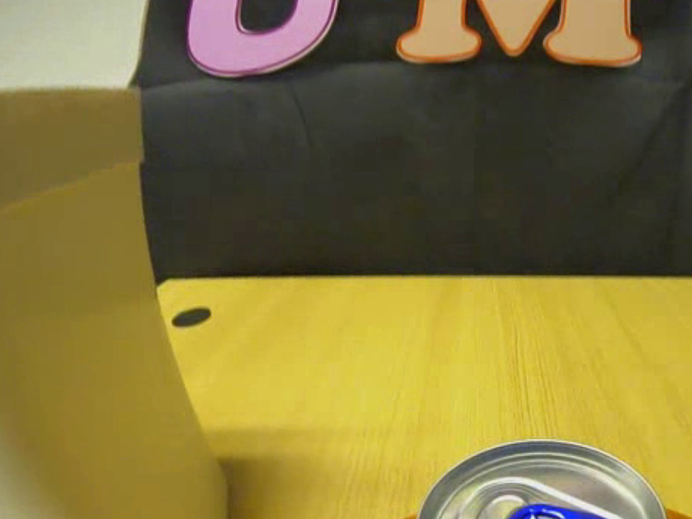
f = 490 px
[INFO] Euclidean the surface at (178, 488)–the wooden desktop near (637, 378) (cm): 38.6
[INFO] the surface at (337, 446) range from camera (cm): 33.6
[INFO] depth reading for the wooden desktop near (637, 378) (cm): 35.8
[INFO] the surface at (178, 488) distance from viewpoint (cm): 22.4
